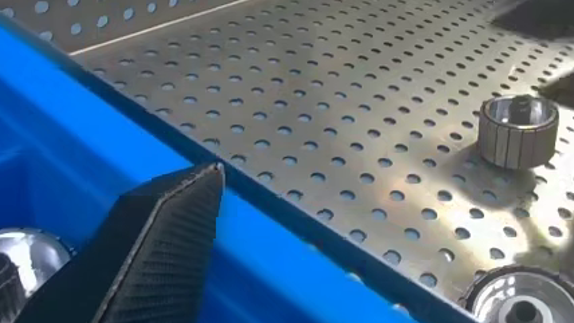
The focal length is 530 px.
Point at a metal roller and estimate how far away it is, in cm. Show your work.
Position in the image: (519, 125)
Endpoints: (479, 132), (557, 132)
Size in pixels = 557 − 479 = 78 px
True size ≈ 3.4 cm
Depth = focal length × true size / size in pixels = 530 × 3.4 / 78 = 23.1 cm
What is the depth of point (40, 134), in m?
0.131
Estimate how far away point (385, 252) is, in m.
0.192
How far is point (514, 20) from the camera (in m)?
0.264
